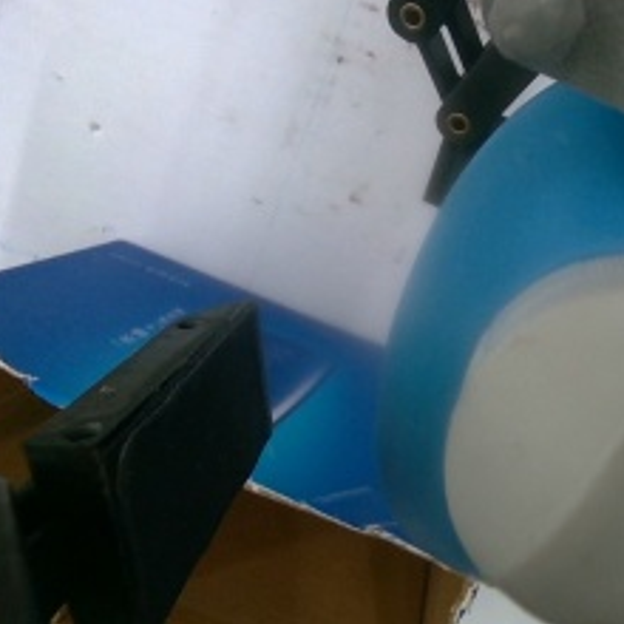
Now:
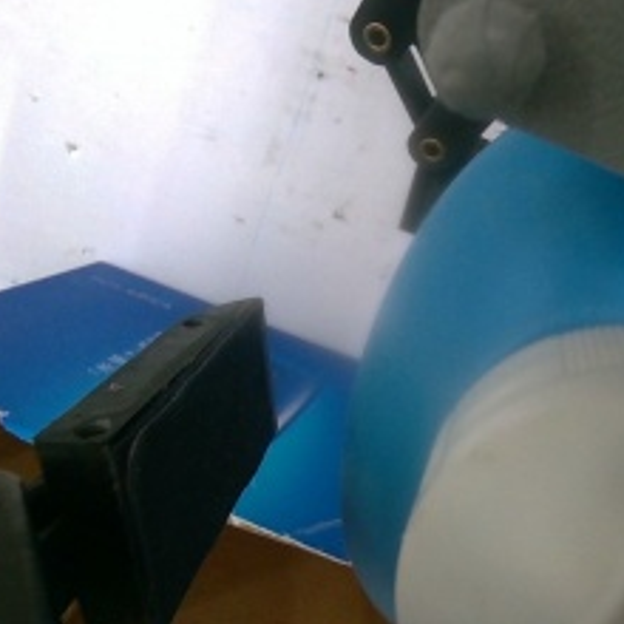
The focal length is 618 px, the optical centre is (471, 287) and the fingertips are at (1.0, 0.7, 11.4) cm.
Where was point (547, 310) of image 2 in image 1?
[572, 241]
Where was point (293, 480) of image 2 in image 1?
[310, 451]
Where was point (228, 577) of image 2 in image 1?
[241, 548]
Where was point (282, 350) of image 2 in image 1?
[299, 330]
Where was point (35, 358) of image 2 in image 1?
[60, 328]
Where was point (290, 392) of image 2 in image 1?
[298, 377]
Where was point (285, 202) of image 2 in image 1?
[302, 185]
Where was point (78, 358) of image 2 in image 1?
[100, 331]
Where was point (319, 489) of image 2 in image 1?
[335, 460]
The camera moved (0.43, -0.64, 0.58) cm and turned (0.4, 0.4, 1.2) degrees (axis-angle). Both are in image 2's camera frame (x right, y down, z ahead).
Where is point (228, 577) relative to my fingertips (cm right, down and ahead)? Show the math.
In image 1: (241, 548)
Lens distortion: small
With the camera's turn undone = (241, 548) rotated by (-0.4, -0.4, -1.2) degrees = (241, 559)
Shift in y = 559 - 577 = -18 px
Pixels from centre = 559 - 287 = 272 px
Depth = (focal length · move down - pixels from centre · move ahead) / shift = (618 · (-0.64) - 272 · 0.58) / (-18) = (-395.52 - 157.76) / (-18) = -553.28 / (-18) = 30.7 cm
Right of the camera ≈ -12.3 cm
Down from the camera ≈ 14.6 cm
From the fingertips = (right, down, depth) - fingertips = (-12.3, 14.6, 30.7) - (1.0, 0.7, 11.4) = (-13.3, 13.9, 19.3) cm
Would the fingertips close on that exact spot? no
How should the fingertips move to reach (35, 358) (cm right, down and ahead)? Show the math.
In image 1: (60, 328)
Lens distortion: small
With the camera's turn undone = (60, 328) rotated by (-0.4, -0.4, -1.2) degrees = (55, 341)
Shift in x = 55 - 35 = 20 px
Pixels from centre = 55 - 471 = -416 px
Depth = (focal length · move right - pixels from centre · move ahead) / shift = (618 · 0.43 - (-416) · 0.58) / 20 = (265.74 - (-241.28)) / 20 = 507.02 / 20 = 25.4 cm
Right of the camera ≈ -18.1 cm
Down from the camera ≈ 3.0 cm
From the fingertips = (right, down, depth) - fingertips = (-18.1, 3.0, 25.4) - (1.0, 0.7, 11.4) = (-19.1, 2.3, 14.0) cm
Would the fingertips close on that exact spot? no
